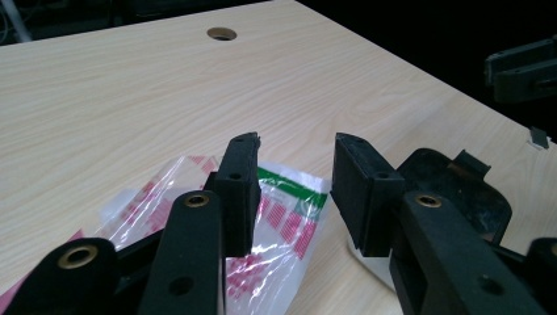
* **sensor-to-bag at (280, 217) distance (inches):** 7.9
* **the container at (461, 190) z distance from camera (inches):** 7.8
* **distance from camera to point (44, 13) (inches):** 60.7
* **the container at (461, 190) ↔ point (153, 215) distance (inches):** 8.2
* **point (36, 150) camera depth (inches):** 10.3
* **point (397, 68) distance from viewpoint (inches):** 19.7
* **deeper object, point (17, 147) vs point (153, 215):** point (17, 147)
